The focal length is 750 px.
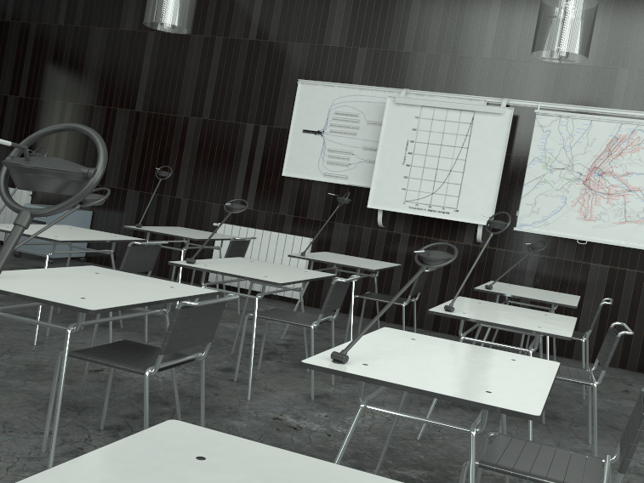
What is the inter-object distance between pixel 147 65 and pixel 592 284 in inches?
204

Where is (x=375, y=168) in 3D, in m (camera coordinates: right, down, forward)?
(0.51, -0.69, 7.14)

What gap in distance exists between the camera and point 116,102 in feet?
27.7

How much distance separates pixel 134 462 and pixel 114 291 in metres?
1.77

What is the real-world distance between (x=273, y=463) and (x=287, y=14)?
692 cm

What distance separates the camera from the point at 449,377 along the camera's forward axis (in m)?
2.32

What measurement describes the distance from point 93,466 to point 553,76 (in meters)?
6.34

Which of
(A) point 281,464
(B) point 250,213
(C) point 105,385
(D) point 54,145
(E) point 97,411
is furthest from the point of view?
(D) point 54,145

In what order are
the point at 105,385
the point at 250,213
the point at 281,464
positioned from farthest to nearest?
the point at 250,213 → the point at 105,385 → the point at 281,464

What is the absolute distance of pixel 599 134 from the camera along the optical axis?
650 centimetres

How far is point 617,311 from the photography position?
661 cm

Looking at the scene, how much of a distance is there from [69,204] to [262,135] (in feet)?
22.8

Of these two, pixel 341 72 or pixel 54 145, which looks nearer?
pixel 341 72

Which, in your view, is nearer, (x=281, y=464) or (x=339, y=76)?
(x=281, y=464)

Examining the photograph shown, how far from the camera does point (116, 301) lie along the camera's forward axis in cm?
279

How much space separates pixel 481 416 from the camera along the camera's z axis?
2.30m

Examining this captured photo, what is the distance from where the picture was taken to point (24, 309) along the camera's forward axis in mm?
5592

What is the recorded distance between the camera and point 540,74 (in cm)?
684

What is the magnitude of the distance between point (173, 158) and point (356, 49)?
229 cm

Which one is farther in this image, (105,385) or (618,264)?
(618,264)

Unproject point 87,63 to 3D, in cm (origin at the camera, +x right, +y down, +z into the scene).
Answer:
(-266, -202, 859)

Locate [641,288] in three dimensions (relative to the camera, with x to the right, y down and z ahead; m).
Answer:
(2.79, 0.41, 6.53)

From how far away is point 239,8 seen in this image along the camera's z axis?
7.95 meters
